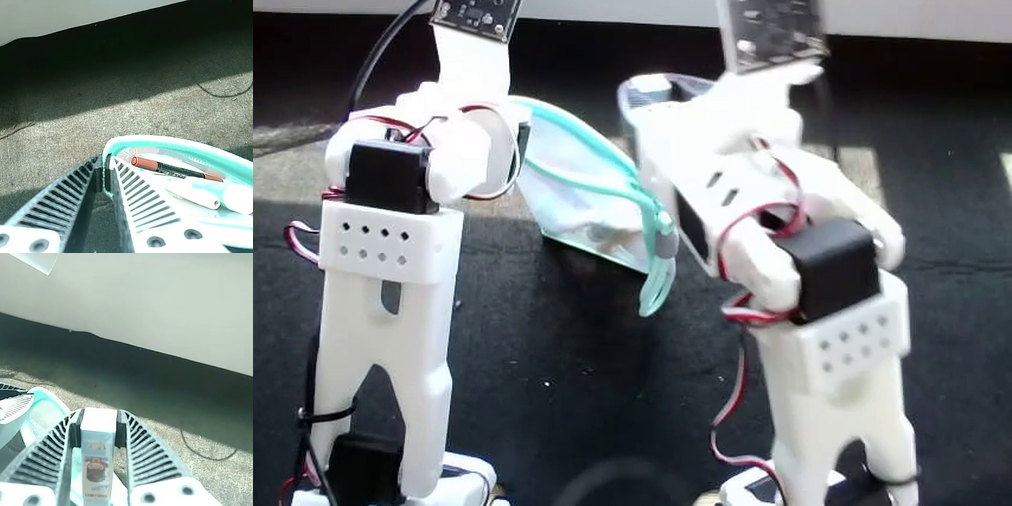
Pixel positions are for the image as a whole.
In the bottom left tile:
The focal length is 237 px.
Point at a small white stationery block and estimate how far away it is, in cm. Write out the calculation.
Position in the image: (98, 447)
Endpoints: (81, 456), (112, 458)
Span in the image = sqrt((112 - 81)**2 + (458 - 456)**2) = 31 px
Actual span ~ 1.6 cm
Distance from the camera = focal length * actual span / span in the image = 237 * 1.6 / 31 = 12.2 cm
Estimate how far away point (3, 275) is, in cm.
54.7
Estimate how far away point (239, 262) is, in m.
0.344
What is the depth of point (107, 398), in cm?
45.7
